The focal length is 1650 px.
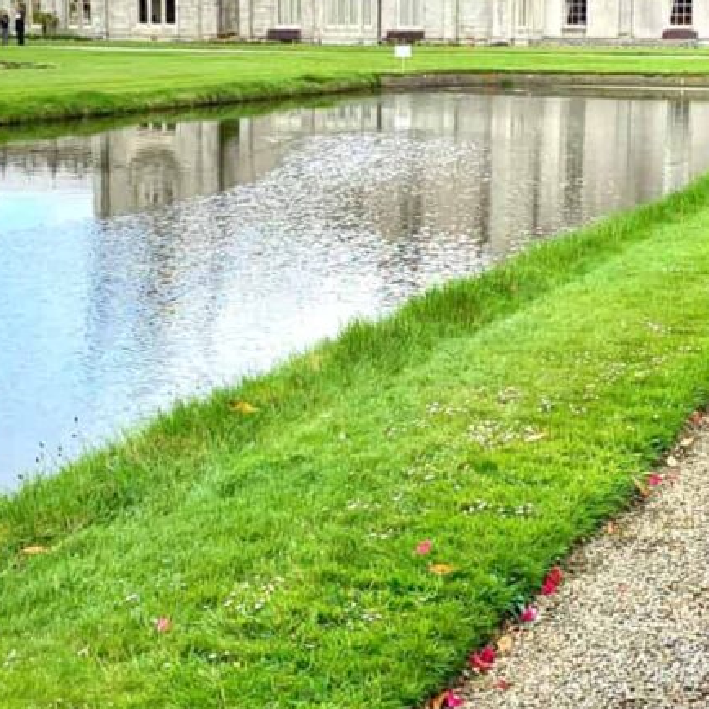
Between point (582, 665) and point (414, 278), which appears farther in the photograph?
point (414, 278)

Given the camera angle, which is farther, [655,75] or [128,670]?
[655,75]

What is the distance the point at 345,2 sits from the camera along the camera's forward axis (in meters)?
67.6

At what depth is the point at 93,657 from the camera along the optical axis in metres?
5.20

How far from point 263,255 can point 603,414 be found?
7.42 metres

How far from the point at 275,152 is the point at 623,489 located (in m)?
17.8

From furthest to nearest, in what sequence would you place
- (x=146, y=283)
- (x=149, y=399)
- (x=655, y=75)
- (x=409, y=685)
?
(x=655, y=75) → (x=146, y=283) → (x=149, y=399) → (x=409, y=685)

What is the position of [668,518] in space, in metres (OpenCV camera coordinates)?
(1.26, 0.66, 6.54)

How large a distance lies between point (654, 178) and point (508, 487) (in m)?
15.5

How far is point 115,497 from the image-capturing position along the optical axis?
7.47 m

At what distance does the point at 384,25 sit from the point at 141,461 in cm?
6084

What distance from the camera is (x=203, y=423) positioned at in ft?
28.7

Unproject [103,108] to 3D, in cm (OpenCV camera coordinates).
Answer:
(-443, -436, 2938)

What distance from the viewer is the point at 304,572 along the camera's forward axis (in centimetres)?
586

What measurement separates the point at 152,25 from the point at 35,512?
212 feet

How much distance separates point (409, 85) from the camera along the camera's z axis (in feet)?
133

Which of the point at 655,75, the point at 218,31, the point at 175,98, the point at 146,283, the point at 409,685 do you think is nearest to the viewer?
the point at 409,685

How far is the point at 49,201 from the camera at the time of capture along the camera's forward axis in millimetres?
18363

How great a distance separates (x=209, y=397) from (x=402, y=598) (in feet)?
13.3

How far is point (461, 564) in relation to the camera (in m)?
5.90

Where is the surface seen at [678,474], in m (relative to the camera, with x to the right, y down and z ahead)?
(1.42, 0.53, 7.16)

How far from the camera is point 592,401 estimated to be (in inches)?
329

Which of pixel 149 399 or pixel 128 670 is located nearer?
pixel 128 670
